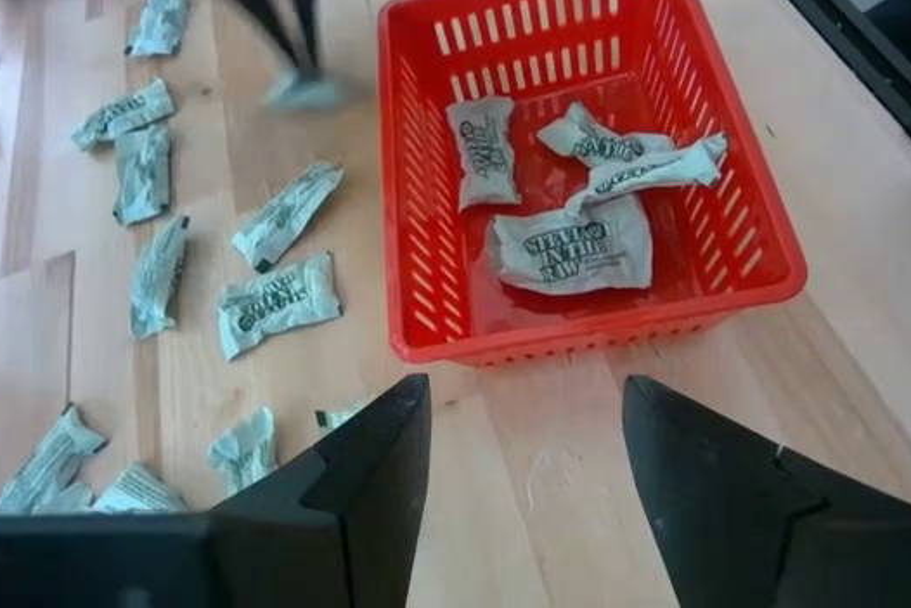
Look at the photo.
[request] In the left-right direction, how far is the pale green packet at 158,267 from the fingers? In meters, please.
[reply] Left by 0.152m.
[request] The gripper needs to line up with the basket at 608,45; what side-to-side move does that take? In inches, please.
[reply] Right by 1.8in.
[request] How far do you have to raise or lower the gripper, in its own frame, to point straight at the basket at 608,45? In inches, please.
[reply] Up by 3.0in.
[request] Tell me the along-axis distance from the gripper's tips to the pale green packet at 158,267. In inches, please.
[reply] Roughly 5.5in.
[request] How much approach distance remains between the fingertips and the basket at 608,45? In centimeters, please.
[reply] Roughly 16.2cm.
